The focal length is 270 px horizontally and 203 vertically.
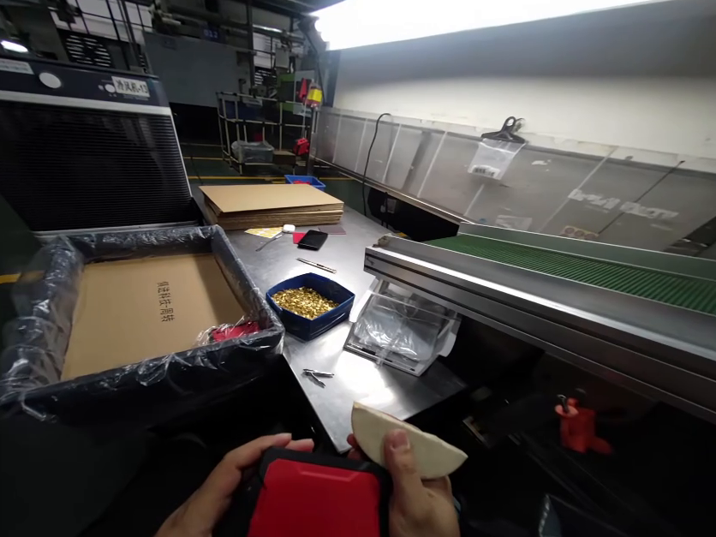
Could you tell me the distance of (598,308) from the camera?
0.363m

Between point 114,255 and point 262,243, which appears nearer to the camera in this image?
point 114,255

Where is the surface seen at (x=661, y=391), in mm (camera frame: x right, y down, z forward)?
(321, 176, 313)

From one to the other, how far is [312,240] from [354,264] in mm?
230

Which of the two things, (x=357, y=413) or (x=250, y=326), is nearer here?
(x=357, y=413)

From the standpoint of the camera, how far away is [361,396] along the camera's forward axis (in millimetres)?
469

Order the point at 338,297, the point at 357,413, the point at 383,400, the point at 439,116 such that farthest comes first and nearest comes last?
the point at 439,116
the point at 338,297
the point at 383,400
the point at 357,413

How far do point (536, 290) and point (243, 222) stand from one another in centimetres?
87.6

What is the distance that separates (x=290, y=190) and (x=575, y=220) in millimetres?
949

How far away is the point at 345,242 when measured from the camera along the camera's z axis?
99.6 cm

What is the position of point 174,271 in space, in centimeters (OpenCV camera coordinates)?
(-51.3, 1.0, 70.4)

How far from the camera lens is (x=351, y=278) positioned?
30.15 inches

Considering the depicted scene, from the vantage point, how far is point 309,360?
518 millimetres

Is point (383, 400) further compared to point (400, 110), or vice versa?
point (400, 110)

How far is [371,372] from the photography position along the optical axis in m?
0.525

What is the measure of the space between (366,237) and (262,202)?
424mm

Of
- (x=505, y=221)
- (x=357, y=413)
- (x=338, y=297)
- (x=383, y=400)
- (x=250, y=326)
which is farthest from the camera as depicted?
(x=505, y=221)

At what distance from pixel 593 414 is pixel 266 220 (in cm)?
100.5

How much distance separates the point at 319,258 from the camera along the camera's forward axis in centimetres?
85.6

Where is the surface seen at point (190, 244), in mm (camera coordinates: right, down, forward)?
(-467, -90, 710)

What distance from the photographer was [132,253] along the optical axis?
661 mm

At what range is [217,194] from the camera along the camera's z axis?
38.29 inches

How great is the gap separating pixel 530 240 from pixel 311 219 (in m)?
0.724
